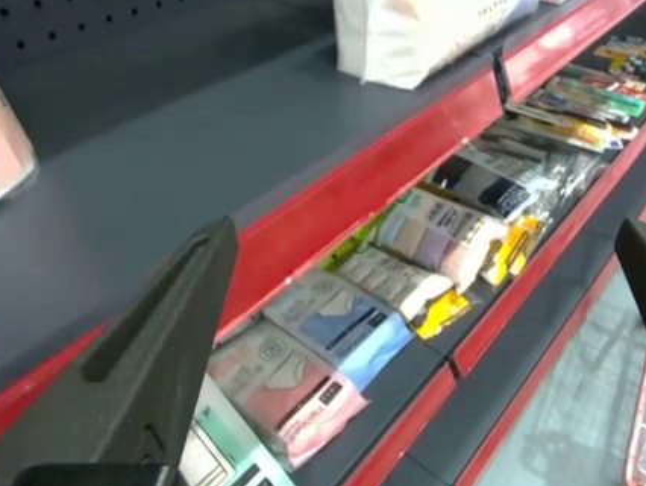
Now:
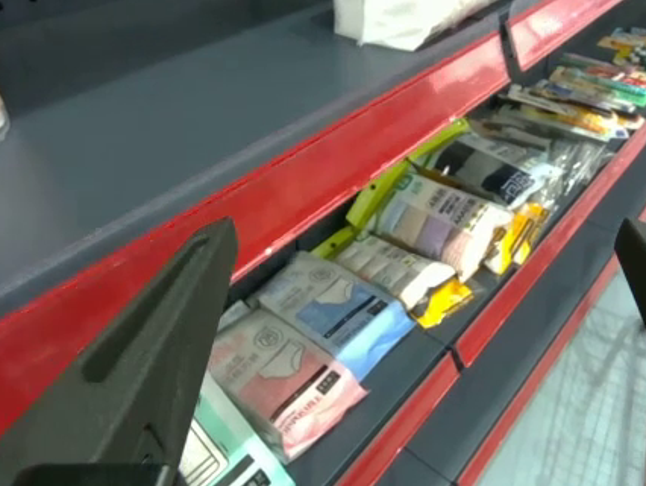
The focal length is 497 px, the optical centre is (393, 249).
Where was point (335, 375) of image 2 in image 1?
[338, 386]
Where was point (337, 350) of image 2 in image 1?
[339, 361]
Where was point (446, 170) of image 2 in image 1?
[444, 184]
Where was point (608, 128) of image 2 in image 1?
[603, 138]
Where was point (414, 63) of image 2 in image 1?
[413, 103]
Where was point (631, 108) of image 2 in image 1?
[625, 118]
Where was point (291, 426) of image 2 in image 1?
[296, 435]
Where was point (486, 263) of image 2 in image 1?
[482, 274]
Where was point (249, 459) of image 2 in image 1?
[255, 468]
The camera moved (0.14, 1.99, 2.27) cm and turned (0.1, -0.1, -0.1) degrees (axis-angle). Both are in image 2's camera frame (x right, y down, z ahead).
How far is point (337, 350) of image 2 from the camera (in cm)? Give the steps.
Same point in image 1: (339, 361)
Lens distortion: small
With the camera's turn undone = (339, 361) rotated by (-0.1, 0.1, 0.1) degrees = (340, 362)
Shift in y = 362 - 350 = 12 px
Pixels from centre = 362 - 249 = 113 px
Depth = (focal length * move down - pixels from centre * move ahead) / shift = (497 * 1.99 - 113 * 2.27) / 12 = (989.03 - 256.51) / 12 = 732.52 / 12 = 61.0 cm
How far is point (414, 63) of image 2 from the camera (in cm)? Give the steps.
Same point in image 1: (413, 103)
Lens distortion: small
With the camera's turn undone = (413, 103) rotated by (-0.1, 0.1, 0.1) degrees = (414, 104)
Shift in y = 104 - 63 = 41 px
Pixels from centre = 104 - 249 = -145 px
Depth = (focal length * move down - pixels from centre * move ahead) / shift = (497 * 1.99 - (-145) * 2.27) / 41 = (989.03 - (-329.15)) / 41 = 1318.18 / 41 = 32.2 cm
